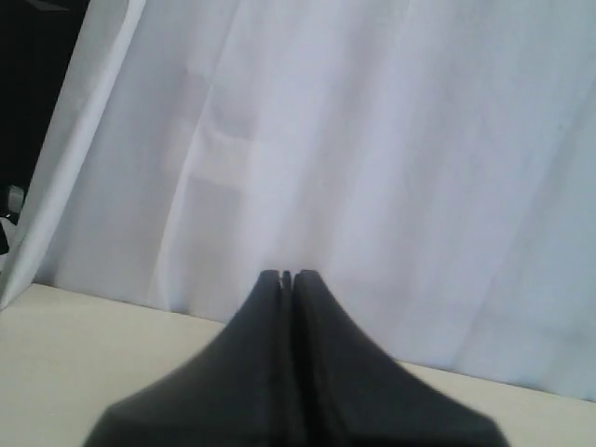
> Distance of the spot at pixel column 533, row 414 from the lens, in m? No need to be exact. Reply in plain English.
Along the camera's viewing axis, the spot at pixel column 533, row 414 is 0.71 m out.
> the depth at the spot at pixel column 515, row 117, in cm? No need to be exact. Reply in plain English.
The spot at pixel column 515, row 117 is at a depth of 69 cm.
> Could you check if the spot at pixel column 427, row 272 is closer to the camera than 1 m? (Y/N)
Y
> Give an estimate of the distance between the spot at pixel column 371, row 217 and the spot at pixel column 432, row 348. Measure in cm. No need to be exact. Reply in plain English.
The distance of the spot at pixel column 371, row 217 from the spot at pixel column 432, row 348 is about 26 cm.
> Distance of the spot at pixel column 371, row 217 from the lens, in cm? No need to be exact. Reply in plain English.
From the viewpoint of this photo, the spot at pixel column 371, row 217 is 70 cm away.
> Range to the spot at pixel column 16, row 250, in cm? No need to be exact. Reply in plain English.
Measured from the camera, the spot at pixel column 16, row 250 is 62 cm away.
